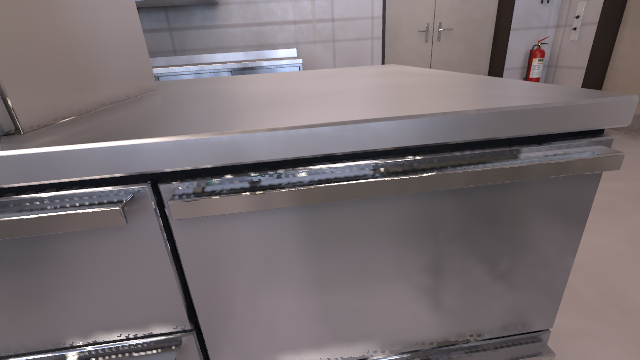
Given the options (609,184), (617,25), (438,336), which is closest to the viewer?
(438,336)

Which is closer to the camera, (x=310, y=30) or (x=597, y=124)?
(x=597, y=124)

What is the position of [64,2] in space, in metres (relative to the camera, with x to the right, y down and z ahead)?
(-0.409, -0.284, 0.495)

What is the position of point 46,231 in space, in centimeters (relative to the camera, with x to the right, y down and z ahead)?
(-29.2, 5.5, 33.0)

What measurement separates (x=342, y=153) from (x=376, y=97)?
0.172 m

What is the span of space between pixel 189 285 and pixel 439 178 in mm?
354

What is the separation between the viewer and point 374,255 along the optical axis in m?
0.440

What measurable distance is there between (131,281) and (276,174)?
0.242m

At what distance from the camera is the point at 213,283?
42.4 centimetres

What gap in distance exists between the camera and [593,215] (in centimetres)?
173.6

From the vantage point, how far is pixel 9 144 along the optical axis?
1.140 feet

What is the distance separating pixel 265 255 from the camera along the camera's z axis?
1.368 ft

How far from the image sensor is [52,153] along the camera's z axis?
1.068 ft

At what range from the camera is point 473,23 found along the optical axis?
3535 mm

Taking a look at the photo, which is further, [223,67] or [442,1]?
[442,1]

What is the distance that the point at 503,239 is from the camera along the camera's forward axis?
1.503 feet

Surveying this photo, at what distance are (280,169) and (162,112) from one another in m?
0.245

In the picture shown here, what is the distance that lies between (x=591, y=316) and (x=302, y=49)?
3025mm

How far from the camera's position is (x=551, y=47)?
352.8 cm

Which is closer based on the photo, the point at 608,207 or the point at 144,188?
the point at 144,188

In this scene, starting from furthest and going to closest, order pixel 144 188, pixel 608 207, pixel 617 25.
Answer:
1. pixel 617 25
2. pixel 608 207
3. pixel 144 188

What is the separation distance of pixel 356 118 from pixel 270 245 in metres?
0.199

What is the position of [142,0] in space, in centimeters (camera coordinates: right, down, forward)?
(-147.2, -148.9, 256.8)
